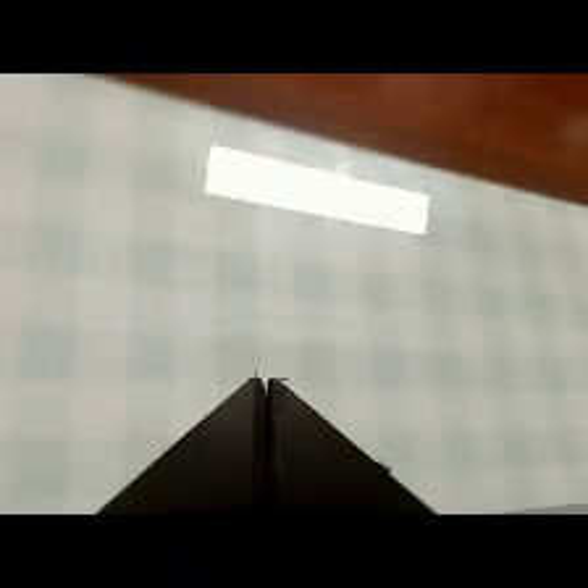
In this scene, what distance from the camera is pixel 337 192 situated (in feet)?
1.986

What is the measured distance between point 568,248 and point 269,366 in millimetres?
425

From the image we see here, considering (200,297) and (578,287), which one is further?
(578,287)

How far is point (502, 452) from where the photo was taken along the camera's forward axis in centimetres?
60.7

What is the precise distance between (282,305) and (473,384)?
0.707 feet

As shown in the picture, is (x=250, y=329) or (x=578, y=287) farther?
(x=578, y=287)

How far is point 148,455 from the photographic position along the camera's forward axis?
0.457 metres

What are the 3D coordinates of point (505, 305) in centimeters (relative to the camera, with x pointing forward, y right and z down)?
(66.2, 24.3, 0.2)

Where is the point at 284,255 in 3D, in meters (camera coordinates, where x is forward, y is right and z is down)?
(0.555, 0.009, -0.042)

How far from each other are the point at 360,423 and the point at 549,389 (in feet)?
0.796

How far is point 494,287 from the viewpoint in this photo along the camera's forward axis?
2.173 ft

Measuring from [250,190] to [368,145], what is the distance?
16.7 cm

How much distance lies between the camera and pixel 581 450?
65.7 cm

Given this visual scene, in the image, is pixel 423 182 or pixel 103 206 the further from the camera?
pixel 423 182

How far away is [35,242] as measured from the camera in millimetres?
458

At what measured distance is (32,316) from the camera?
444 mm

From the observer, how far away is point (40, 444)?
1.396ft

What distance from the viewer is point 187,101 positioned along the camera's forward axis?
56.0cm

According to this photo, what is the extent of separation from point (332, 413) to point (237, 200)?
0.200 meters

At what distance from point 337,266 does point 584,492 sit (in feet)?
1.140

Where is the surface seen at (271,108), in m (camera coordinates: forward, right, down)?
(0.603, -0.002, -0.187)
